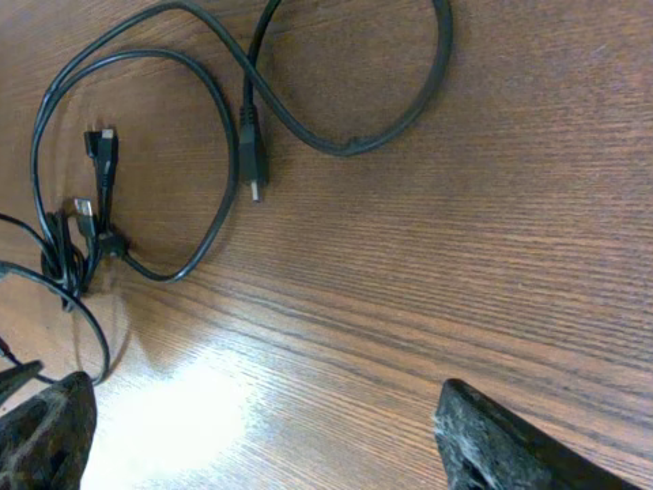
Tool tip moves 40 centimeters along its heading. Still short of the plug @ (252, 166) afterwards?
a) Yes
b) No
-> b
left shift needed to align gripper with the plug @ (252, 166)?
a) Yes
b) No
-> a
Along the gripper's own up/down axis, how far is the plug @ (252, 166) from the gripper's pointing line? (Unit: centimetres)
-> up: 0.9 centimeters
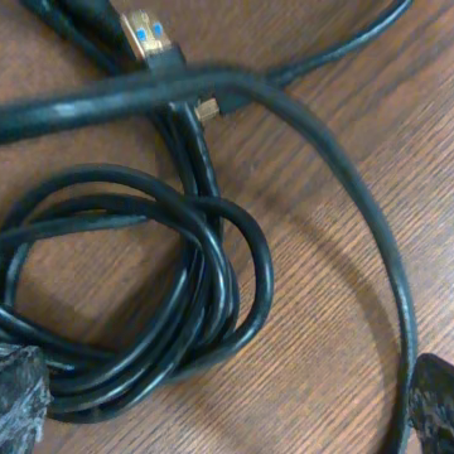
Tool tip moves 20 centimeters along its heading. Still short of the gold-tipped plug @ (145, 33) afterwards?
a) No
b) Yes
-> a
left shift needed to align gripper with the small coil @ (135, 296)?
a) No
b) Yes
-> b
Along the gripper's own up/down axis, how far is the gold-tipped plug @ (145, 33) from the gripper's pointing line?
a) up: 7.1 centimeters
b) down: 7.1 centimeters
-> a
